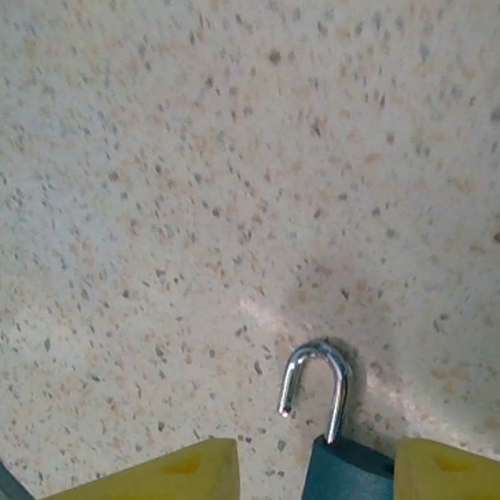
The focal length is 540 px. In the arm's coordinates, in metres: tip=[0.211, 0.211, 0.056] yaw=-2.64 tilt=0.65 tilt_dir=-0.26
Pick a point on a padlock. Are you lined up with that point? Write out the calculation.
Padlock: at (346, 486)
Where the gripper would land if lowered straight down: (404, 399)
Error right in the picture ≈ -0.012 m
Error up in the picture ≈ -0.021 m
Picture right, in the arm's axes = (cos(yaw), sin(yaw)) = (cos(-2.64), sin(-2.64)) = (-0.877, -0.481)
Picture up, in the arm's axes = (-sin(yaw), cos(yaw)) = (0.481, -0.877)
Move = error right * picture right + error up * picture up = -0.012 * (-0.877, -0.481) + (-0.021) * (0.481, -0.877) = (0.000, 0.024) m
Goal = tip + move = (0.211, 0.211) + (0.000, 0.024) = (0.211, 0.235) m
Distance to move = sqrt(0.000^2 + 0.024^2) = 0.024 m
Lined up (within 0.02 m)? 0.024 >= 0.02, so no
